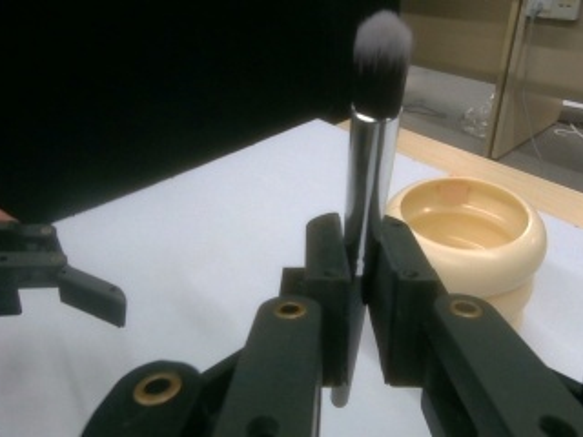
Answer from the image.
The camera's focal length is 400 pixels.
Is pixel (183,312) less than 6 inches from the camera?
1: No 2: Yes
-> 1
Given the pot near (467,226) and pixel (124,259), return the one closer to the camera.
1: pixel (124,259) 2: the pot near (467,226)
-> 2
is pixel (188,95) nearer to camera compared to pixel (532,266)
1: No 2: Yes
-> 1
Find the distance between pixel (79,284) and the camera.
1: 8 inches 2: 12 inches
-> 1
How far is it from the pot near (467,226) over to pixel (79,284)?
1: 7 inches 2: 24 inches 3: 16 inches 4: 10 inches
-> 4
Check whether the distance from the camera to pixel (334,161) exceeds 9 inches.
1: Yes 2: No
-> 1
camera to pixel (225,192) distance pls
1: 9 inches 2: 19 inches 3: 41 inches
-> 2
What is the true 3D distance from pixel (225,192) to pixel (188,95)?
1: 9 inches 2: 3 inches 3: 16 inches 4: 5 inches
-> 3
